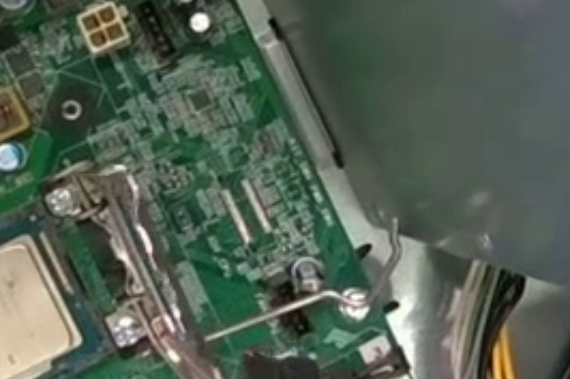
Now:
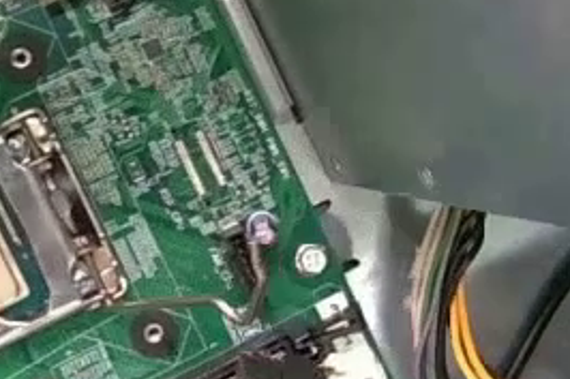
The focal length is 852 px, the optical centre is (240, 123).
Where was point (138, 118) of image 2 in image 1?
[185, 168]
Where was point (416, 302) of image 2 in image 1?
[456, 345]
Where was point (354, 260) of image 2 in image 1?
[394, 302]
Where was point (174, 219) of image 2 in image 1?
[221, 266]
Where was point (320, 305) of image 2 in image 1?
[363, 348]
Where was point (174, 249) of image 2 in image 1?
[222, 295]
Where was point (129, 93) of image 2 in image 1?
[177, 143]
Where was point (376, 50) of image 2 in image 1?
[437, 120]
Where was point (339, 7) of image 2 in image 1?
[398, 75]
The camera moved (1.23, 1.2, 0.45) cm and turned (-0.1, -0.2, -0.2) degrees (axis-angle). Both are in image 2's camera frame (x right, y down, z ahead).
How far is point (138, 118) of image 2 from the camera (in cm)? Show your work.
In image 1: (185, 168)
Lens distortion: small
Corrected for the turn = (185, 168) rotated by (0.1, 0.2, 0.2) degrees = (188, 166)
Parallax in x = 188 - 138 = 50 px
Pixels from centre = 188 - 240 = -52 px
Depth = (focal length × move right - pixels from centre × move ahead) / parallax = (852 × 1.23 - (-52) × 0.45) / 50 = (1047.96 - (-23.4)) / 50 = 1071.36 / 50 = 21.4 cm
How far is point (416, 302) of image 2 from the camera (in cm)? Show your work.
In image 1: (456, 345)
Lens distortion: small
Corrected for the turn = (456, 345) rotated by (0.1, 0.2, 0.2) degrees = (458, 344)
Parallax in x = 458 - 416 = 42 px
Pixels from centre = 458 - 240 = 218 px
Depth = (focal length × move right - pixels from centre × move ahead) / parallax = (852 × 1.23 - 218 × 0.45) / 42 = (1047.96 - 98.1) / 42 = 949.86 / 42 = 22.6 cm
